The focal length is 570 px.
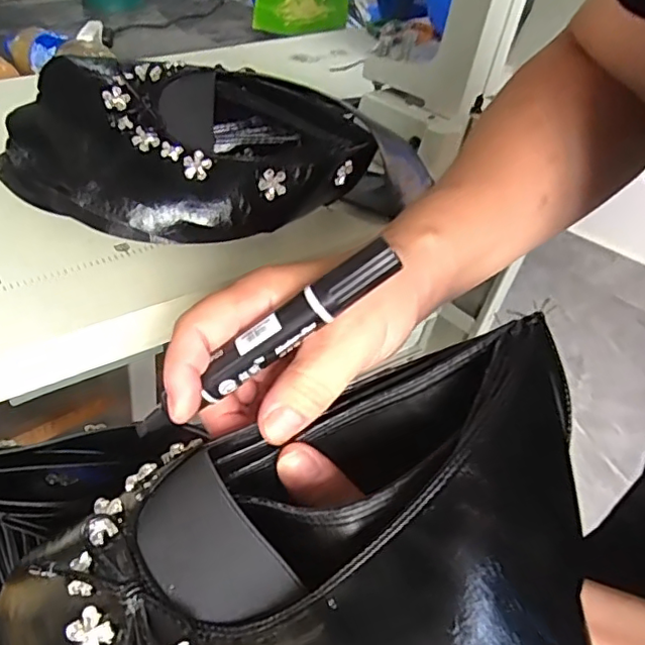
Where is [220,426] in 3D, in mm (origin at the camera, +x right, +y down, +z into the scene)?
(-48, 47, 249)

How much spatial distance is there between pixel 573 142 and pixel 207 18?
3.689ft

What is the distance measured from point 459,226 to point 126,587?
0.699 feet

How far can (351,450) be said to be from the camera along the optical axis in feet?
0.810

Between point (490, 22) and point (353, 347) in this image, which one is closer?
point (353, 347)

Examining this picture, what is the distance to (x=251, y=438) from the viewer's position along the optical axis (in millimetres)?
242

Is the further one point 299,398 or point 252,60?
point 252,60

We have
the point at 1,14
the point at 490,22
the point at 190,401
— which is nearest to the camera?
the point at 190,401

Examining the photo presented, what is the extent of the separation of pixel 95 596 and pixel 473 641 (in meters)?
0.131

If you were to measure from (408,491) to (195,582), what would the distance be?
3.21 inches

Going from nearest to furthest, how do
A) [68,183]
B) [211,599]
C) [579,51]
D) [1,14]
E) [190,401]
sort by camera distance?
1. [211,599]
2. [190,401]
3. [579,51]
4. [68,183]
5. [1,14]

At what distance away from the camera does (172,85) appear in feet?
1.442

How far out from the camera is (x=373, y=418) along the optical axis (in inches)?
9.62

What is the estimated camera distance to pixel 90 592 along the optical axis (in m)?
0.197

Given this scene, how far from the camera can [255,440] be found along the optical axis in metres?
0.242

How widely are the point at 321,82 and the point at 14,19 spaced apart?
0.729 meters

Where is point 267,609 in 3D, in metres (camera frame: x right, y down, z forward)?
(-0.020, 0.099, 0.189)

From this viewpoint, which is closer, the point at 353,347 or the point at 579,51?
the point at 353,347

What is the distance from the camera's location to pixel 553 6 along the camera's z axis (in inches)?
25.72

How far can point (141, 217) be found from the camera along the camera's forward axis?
414 mm

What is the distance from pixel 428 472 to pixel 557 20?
0.604m

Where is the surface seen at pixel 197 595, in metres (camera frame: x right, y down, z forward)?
(-0.045, 0.097, 0.192)

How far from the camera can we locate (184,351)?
0.744ft
